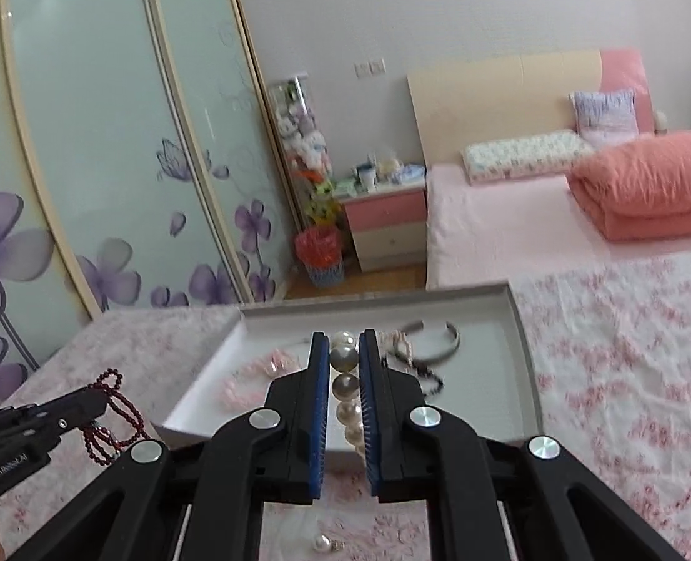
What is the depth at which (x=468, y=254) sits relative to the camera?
117.1 centimetres

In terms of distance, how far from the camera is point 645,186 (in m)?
0.843

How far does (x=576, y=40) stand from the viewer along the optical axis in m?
1.605

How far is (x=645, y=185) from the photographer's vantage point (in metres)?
0.843

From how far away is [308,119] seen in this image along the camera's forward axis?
2.041 m

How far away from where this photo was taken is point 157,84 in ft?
4.341

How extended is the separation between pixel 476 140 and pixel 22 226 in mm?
2122

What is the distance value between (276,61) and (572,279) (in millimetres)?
2246

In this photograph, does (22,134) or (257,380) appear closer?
(257,380)

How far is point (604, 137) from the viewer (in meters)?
1.585

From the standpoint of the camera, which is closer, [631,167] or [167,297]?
[631,167]

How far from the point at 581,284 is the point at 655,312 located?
4.03 inches

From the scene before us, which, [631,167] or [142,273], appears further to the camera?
[142,273]

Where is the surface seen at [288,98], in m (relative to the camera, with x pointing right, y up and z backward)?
(-0.329, 1.033, -2.016)

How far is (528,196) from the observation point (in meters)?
1.433

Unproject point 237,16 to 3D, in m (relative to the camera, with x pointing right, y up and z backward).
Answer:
(-0.667, 1.600, -1.888)

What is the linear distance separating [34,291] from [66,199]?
314 mm
